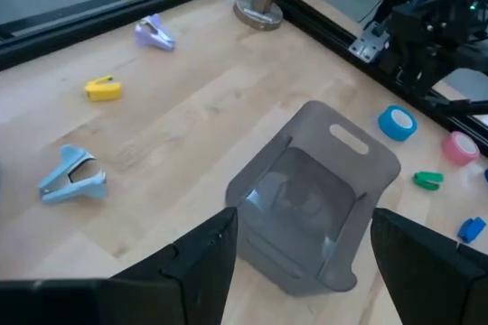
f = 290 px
Suppose a light puff of air blows the blue tape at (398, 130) slightly toward the camera's left. Do the blue tape and the stapler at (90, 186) end up further apart or closer together? Closer together
To tow the blue tape toward the nearer side edge of the picture, do you pull it left? No
In a depth map from this camera where larger values mean farther, would the blue tape have a larger value than the stapler? Yes
Would a line sliding down from the top of the photo reach the stapler before the blue tape? No
If your eyes travel down the frame, which of the stapler or the blue tape is the final one they meet? The stapler
Moving straight at a fixed speed, which of the stapler or the blue tape would take the camera more seconds to touch? The blue tape
